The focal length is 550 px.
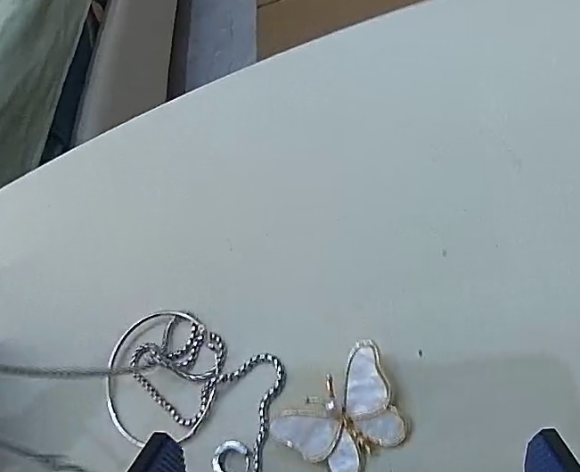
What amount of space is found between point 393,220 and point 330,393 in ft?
0.205

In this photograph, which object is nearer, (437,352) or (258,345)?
(437,352)

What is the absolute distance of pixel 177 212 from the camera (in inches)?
9.09

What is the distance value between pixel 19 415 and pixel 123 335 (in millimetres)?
68

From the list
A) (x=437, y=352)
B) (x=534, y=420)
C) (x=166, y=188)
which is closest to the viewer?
(x=534, y=420)

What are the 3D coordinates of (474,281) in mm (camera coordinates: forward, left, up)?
(163, -57, -14)

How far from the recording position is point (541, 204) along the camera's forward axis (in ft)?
0.541

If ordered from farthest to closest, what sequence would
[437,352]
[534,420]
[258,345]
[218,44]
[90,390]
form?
1. [218,44]
2. [90,390]
3. [258,345]
4. [437,352]
5. [534,420]

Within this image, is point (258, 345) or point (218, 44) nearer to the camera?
point (258, 345)

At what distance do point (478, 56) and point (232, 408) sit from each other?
0.165 metres

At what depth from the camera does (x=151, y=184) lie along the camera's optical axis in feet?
0.812

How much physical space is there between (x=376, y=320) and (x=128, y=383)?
99 mm

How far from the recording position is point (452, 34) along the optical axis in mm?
218

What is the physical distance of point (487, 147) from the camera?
0.184 metres

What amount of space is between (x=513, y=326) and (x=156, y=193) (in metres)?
0.163

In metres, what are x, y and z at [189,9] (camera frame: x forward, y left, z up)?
(1.215, 0.247, 0.539)

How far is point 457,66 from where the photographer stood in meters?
0.208

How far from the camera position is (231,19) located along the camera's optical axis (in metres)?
1.128

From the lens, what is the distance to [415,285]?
0.171 metres

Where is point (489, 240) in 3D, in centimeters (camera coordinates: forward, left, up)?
(16.7, -6.3, -0.1)

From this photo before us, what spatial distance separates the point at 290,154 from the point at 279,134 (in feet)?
0.047

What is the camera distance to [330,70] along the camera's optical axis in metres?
0.236

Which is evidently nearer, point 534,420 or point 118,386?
point 534,420
